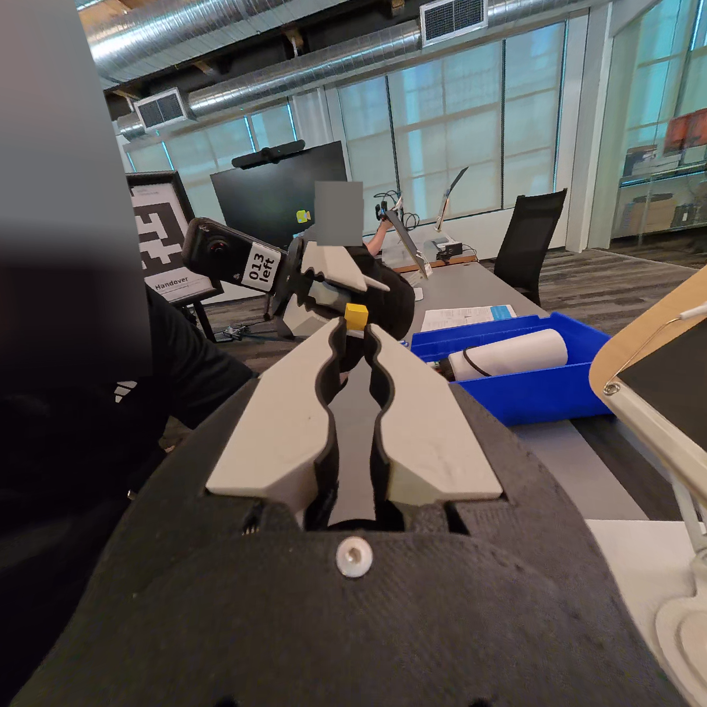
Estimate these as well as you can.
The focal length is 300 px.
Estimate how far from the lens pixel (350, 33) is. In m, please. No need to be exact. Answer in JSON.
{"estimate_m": 3.74}

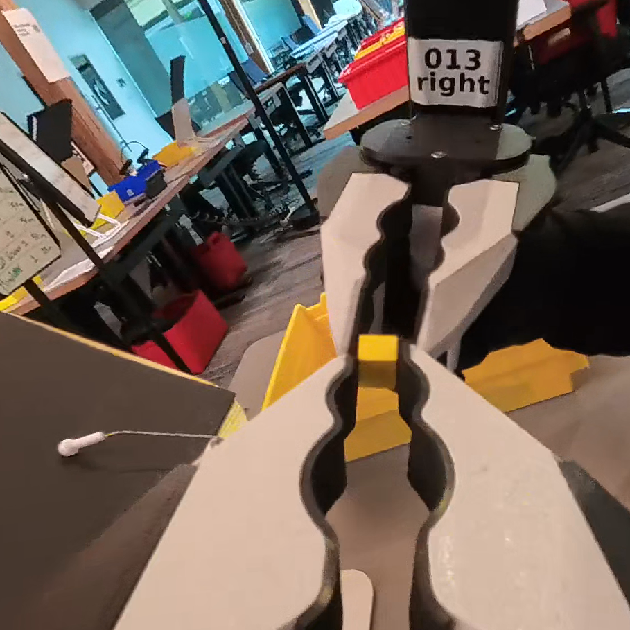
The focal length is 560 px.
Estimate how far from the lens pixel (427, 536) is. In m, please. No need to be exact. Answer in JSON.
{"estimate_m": 0.08}

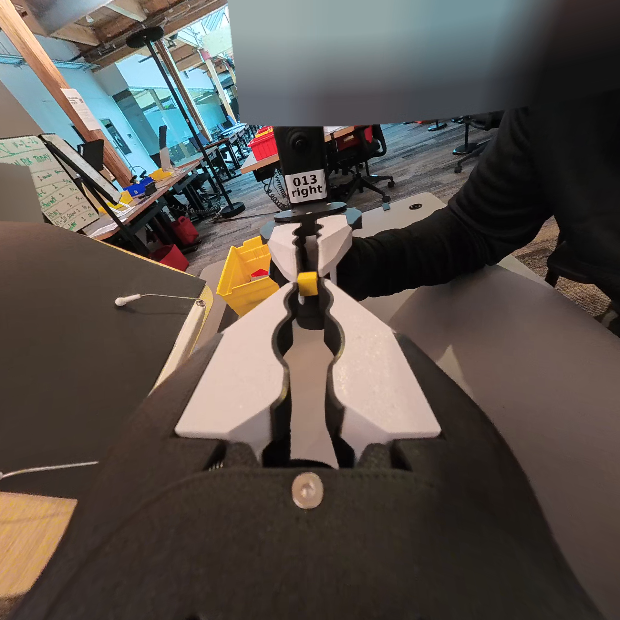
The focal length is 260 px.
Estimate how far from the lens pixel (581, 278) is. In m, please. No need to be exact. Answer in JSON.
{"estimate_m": 0.35}

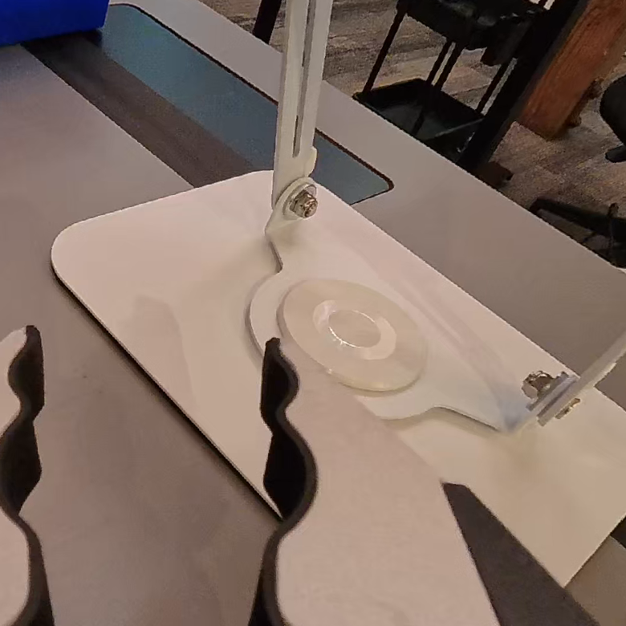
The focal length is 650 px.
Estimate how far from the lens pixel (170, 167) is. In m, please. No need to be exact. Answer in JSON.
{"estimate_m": 0.34}

